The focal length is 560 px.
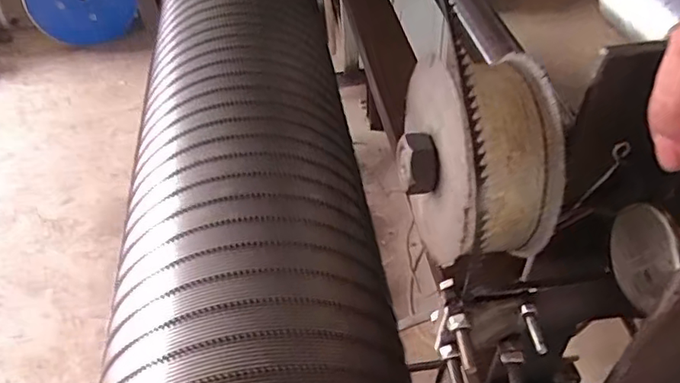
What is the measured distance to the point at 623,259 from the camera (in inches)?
9.03

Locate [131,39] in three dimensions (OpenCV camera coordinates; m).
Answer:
(-0.835, -0.609, 2.260)

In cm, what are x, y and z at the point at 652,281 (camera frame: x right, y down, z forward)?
(11.6, 3.4, 21.1)

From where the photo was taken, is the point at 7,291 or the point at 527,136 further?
the point at 7,291

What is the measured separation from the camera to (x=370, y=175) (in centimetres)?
174.0

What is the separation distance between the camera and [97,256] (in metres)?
1.573

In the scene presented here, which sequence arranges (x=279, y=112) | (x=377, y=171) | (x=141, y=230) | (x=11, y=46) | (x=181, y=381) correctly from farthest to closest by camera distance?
(x=11, y=46), (x=377, y=171), (x=279, y=112), (x=141, y=230), (x=181, y=381)

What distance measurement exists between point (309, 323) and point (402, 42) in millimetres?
1450

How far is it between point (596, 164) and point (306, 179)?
27.7 centimetres

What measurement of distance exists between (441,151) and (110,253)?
5.009 feet

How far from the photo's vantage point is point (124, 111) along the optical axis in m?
1.970

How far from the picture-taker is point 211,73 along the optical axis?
0.574 m

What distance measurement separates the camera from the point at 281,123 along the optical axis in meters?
0.526

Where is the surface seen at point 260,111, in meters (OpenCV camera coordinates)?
(-0.076, -0.076, 0.535)

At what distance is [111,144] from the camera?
5.997 feet

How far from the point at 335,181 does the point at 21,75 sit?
2.080 metres

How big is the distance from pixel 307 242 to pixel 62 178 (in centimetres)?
157.7

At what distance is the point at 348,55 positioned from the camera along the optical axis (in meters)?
1.746

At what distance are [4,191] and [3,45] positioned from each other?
83.0 cm

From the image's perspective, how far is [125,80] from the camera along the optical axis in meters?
2.105

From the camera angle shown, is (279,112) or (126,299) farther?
(279,112)

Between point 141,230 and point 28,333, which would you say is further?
point 28,333

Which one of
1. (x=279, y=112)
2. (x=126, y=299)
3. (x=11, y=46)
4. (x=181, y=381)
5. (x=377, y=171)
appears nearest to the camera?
(x=181, y=381)
